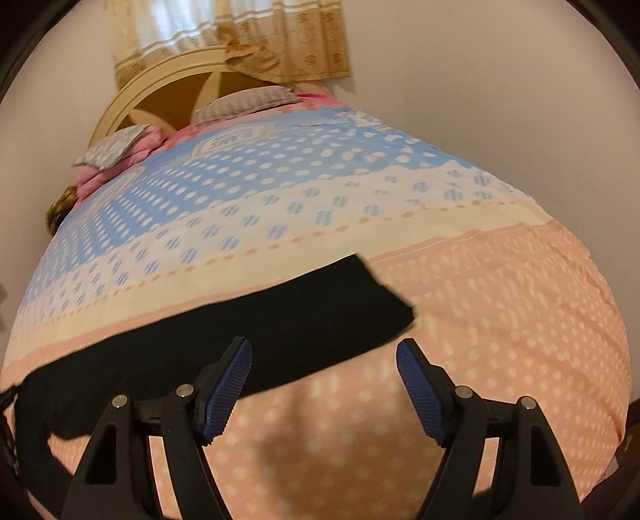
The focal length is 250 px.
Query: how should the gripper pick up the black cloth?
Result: Pinch a fold of the fabric and lift slowly so the bedding underneath doesn't come along.
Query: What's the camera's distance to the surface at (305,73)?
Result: 48.8 in
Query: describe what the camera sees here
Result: A two-jaw gripper is over a bed with a blue, white and peach patterned cover, with a long piece of black fabric lying across it and pillows at the headboard.
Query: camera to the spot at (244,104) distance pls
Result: 41.9 in
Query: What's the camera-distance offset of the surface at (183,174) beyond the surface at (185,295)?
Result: 12.4 in
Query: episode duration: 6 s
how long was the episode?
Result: 6 s
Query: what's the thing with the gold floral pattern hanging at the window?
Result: a curtain
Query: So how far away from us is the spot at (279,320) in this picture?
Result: 9.4 in
